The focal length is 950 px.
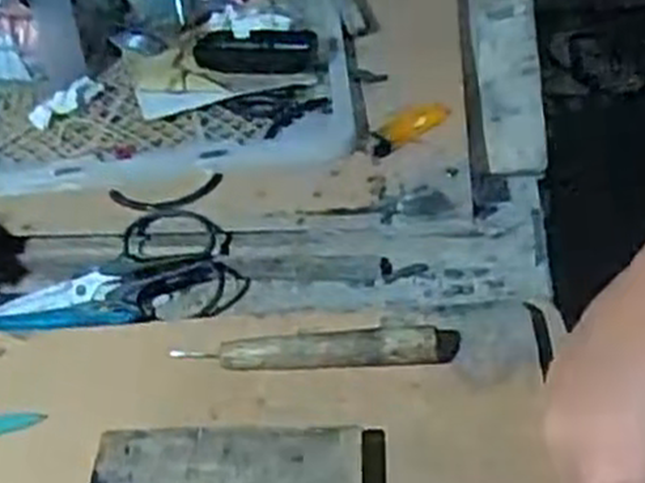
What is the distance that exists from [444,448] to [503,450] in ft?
0.113

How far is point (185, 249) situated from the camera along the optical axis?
741 mm

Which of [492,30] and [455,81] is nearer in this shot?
[455,81]

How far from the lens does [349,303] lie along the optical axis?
73.7cm

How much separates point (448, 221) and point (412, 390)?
0.154 meters

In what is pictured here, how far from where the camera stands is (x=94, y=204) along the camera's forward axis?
75.6 cm

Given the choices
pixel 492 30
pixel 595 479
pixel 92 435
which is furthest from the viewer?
pixel 492 30

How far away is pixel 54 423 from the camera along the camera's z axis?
64.0 cm

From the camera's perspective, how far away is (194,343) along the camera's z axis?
26.19 inches

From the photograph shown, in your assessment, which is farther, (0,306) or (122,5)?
(122,5)

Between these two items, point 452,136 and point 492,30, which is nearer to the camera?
point 452,136

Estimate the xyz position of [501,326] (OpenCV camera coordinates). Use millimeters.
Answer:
(118, 55, 646)

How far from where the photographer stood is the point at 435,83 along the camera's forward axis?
0.828 m

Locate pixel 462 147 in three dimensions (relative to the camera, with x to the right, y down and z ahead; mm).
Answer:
(115, -78, 791)

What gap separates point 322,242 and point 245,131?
0.431ft

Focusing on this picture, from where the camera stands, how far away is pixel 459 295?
2.358 feet

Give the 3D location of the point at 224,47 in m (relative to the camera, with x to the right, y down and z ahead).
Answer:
(-0.090, -0.177, 0.856)

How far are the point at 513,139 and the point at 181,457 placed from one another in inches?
15.67

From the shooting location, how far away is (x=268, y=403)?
0.631 m

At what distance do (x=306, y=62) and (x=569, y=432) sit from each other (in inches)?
22.65

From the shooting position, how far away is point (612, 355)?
0.317m

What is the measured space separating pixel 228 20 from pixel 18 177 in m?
0.245

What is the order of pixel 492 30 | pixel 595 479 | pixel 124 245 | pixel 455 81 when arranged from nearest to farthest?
pixel 595 479
pixel 124 245
pixel 455 81
pixel 492 30
